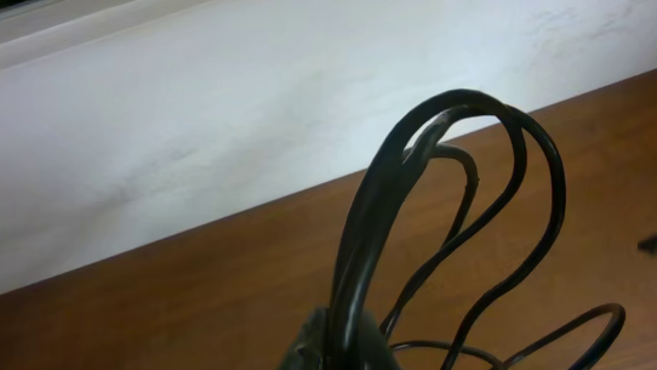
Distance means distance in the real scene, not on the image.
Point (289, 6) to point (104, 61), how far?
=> Point (289, 6) and point (104, 61) are 20cm apart.
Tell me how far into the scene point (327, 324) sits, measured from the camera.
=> The distance from the camera to point (327, 324) is 8cm.
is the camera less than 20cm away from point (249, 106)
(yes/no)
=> No.
